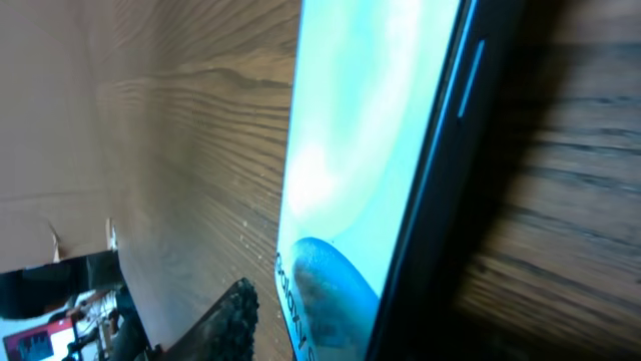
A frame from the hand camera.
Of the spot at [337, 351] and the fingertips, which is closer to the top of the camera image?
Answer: The fingertips are nearer the top of the camera image than the spot at [337, 351].
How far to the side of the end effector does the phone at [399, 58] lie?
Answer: 0.017m to the right, roughly.
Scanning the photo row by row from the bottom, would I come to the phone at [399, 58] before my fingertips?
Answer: No.
